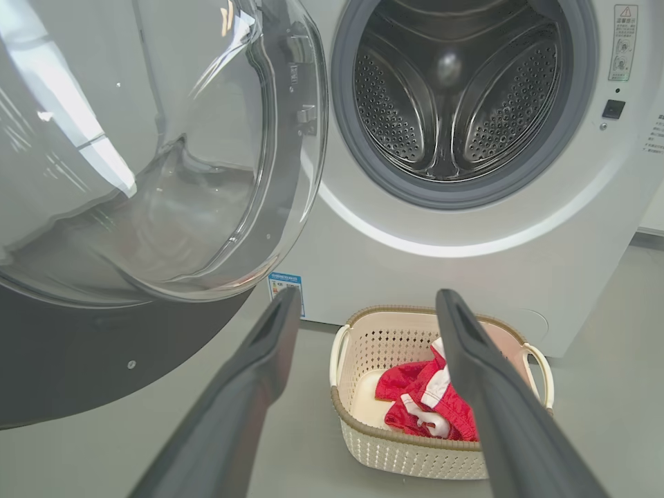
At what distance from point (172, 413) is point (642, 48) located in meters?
0.788

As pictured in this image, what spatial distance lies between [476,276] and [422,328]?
0.123m

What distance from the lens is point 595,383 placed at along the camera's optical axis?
56.5 centimetres

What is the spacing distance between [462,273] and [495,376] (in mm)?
494

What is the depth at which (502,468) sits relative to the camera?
57 mm

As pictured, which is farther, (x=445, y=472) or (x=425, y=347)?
(x=425, y=347)

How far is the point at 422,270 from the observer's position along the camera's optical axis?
54.6 centimetres

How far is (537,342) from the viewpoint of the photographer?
57.0cm

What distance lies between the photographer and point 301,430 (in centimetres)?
52.1

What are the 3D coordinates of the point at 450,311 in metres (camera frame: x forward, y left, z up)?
(0.086, -0.031, -0.017)

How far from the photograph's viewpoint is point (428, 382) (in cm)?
46.4

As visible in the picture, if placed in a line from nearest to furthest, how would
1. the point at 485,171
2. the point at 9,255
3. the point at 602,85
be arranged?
1. the point at 9,255
2. the point at 602,85
3. the point at 485,171

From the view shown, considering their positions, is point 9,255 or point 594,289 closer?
point 9,255

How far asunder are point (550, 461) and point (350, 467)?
501 mm

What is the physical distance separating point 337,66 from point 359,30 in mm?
48

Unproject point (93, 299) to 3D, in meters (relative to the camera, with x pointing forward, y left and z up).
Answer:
(0.231, 0.150, -0.032)

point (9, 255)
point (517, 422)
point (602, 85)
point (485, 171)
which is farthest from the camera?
point (485, 171)

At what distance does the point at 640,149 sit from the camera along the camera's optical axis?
1.192 ft

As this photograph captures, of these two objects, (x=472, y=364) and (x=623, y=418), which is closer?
(x=472, y=364)

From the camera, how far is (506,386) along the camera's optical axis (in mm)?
65

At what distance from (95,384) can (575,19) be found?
1.815 feet

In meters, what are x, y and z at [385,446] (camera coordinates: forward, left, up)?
(0.367, -0.058, -0.216)

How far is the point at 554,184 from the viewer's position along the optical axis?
432 mm
